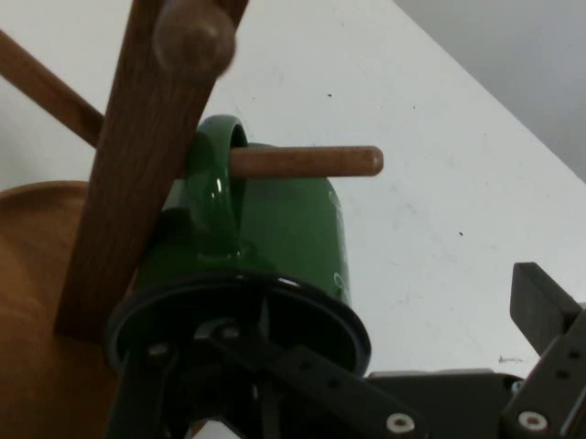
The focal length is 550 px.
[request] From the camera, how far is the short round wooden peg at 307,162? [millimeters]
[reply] 161 millimeters from the camera.
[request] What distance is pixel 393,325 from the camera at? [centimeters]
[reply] Roughly 32.8 centimeters.
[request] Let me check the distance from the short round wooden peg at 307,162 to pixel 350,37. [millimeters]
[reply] Looks like 387 millimeters.
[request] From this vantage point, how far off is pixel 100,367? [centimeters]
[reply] Looks like 23.6 centimeters.
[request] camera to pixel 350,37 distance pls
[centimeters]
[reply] The camera is 51.4 centimeters from pixel 350,37.
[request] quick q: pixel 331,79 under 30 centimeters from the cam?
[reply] Nope
